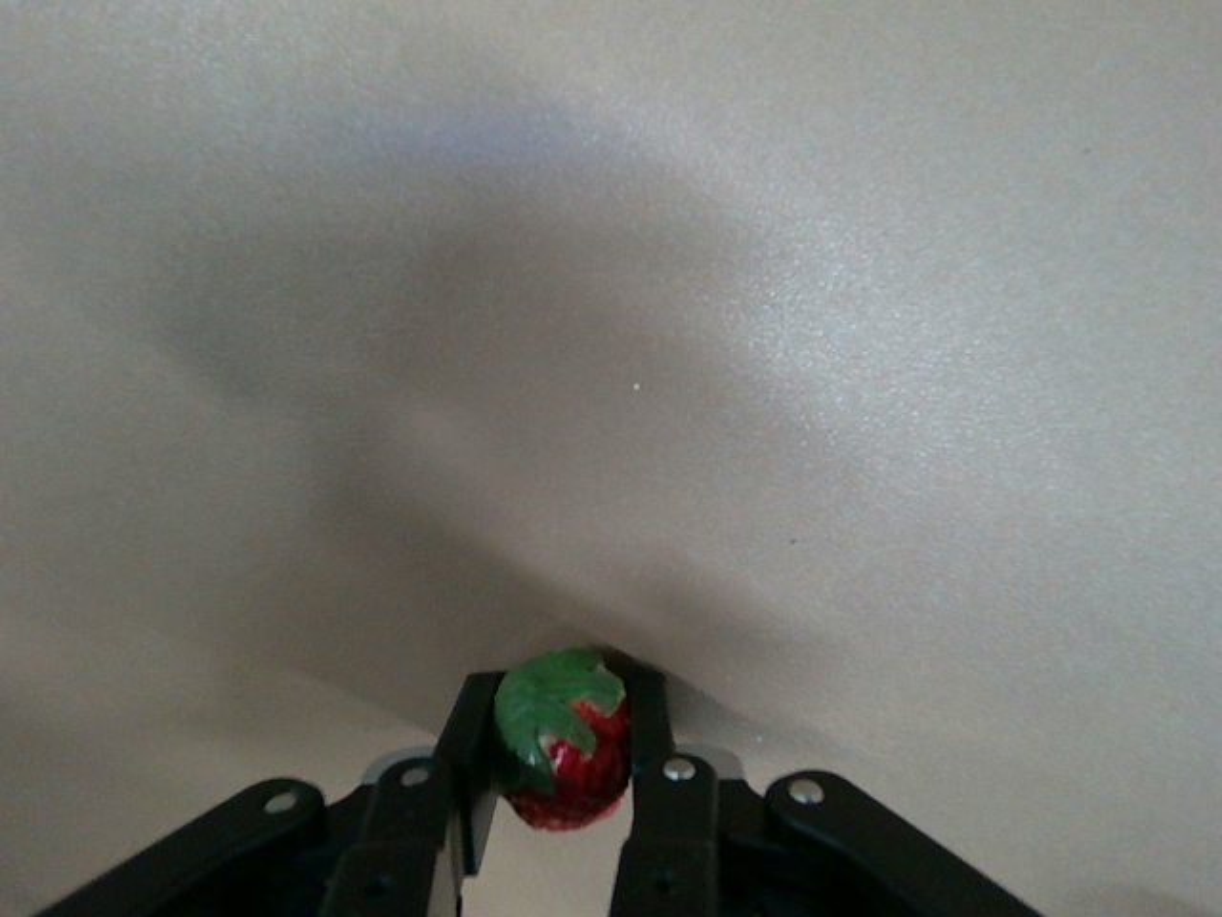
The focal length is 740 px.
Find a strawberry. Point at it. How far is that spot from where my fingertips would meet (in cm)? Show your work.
Where the fingertips would meet: at (567, 730), depth: about 16.4 cm
Strawberry: at (562, 707), depth: about 13.3 cm
Ahead = object depth - fingertip depth = 13.3 - 16.4 = -3.1 cm
Right of the fingertips: about 0.1 cm
Down from the fingertips: about -1.5 cm
Distance = sqrt(ahead^2 + right^2 + down^2) = sqrt((-3.1)^2 + 0.1^2 + (-1.5)^2) = 3.4 cm
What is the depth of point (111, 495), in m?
0.144
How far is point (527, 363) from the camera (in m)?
0.136
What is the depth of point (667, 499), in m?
0.141
